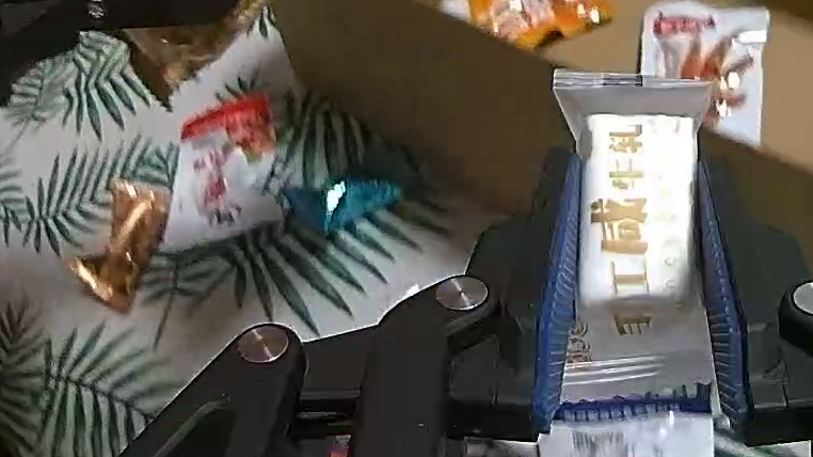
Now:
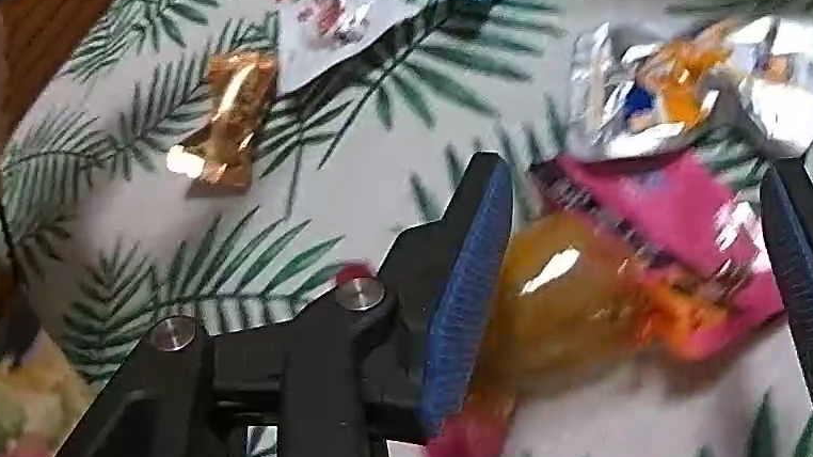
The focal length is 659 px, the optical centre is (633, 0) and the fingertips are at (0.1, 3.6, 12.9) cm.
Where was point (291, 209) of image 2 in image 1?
[158, 344]
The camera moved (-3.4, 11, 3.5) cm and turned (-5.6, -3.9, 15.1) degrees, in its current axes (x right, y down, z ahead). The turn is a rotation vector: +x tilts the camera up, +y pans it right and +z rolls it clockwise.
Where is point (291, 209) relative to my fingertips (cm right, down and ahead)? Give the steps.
Match in image 1: (158, 344)
Lens distortion: too large to triangulate
Depth ~ 20.5 cm
Right of the camera ~ -12.3 cm
Down from the camera ~ 7.5 cm
From the fingertips = (right, down, depth) - fingertips = (-12.3, 7.5, 20.5) - (0.1, 3.6, 12.9) = (-12.4, 3.9, 7.6) cm
Is that point where the fingertips would close? no
